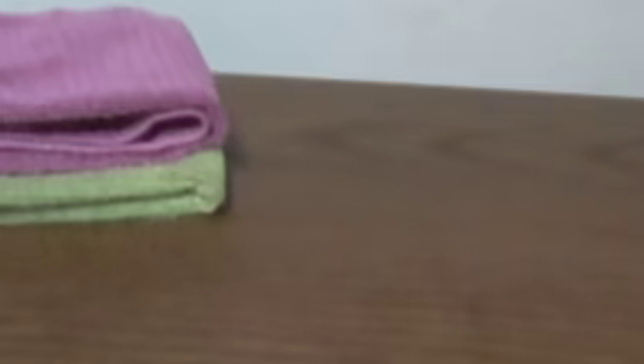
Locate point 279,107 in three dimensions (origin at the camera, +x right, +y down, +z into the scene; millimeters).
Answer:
(-29, -54, 580)

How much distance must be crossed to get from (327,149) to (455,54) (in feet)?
0.533

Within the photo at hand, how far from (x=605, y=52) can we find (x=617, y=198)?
18.6cm

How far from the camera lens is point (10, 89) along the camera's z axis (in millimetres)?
436

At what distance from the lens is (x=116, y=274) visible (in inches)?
15.98

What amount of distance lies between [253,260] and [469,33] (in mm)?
294

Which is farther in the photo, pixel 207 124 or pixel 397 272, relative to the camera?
pixel 207 124

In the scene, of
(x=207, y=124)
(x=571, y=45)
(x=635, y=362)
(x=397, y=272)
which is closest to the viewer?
(x=635, y=362)

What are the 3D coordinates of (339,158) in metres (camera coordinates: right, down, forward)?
(0.013, -0.015, 0.513)

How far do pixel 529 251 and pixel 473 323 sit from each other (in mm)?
74

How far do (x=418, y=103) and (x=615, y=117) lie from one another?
6.22 inches

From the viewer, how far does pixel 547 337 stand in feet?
1.163

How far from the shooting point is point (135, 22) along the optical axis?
0.489 meters

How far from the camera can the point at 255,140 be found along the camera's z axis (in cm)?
53.5

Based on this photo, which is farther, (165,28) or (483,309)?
(165,28)

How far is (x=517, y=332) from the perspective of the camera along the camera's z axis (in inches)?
14.12

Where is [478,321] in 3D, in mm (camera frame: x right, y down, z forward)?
(78, 69, 367)

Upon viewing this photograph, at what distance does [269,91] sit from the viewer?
0.605m

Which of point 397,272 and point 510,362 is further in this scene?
point 397,272

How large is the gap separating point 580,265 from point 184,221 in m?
0.224

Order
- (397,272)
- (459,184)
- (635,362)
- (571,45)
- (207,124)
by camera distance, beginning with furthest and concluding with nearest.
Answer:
1. (571,45)
2. (459,184)
3. (207,124)
4. (397,272)
5. (635,362)

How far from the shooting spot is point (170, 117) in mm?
454

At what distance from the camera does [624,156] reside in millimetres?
515
